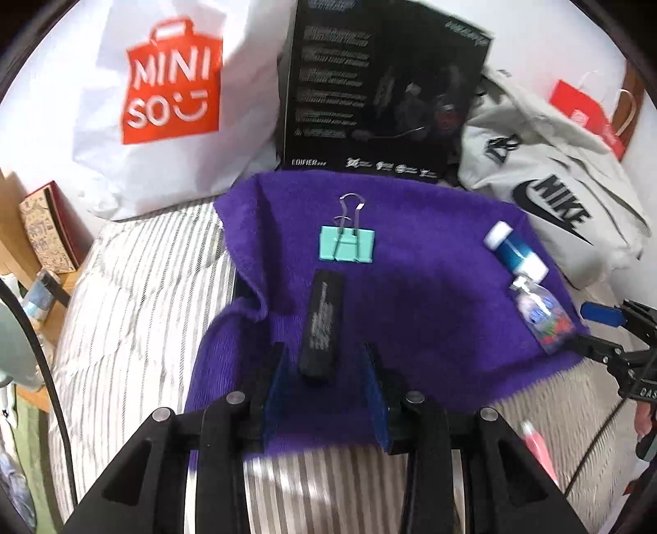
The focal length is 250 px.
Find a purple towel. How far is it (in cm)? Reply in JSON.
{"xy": [431, 295], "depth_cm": 19.4}
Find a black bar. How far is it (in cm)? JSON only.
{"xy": [322, 320], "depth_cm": 16.1}
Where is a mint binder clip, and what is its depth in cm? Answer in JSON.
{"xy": [347, 243], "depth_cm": 19.7}
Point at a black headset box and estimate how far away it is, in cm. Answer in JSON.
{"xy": [382, 86], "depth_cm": 19.1}
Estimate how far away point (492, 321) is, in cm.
18.7
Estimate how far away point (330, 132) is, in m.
0.23
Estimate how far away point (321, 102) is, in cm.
20.4
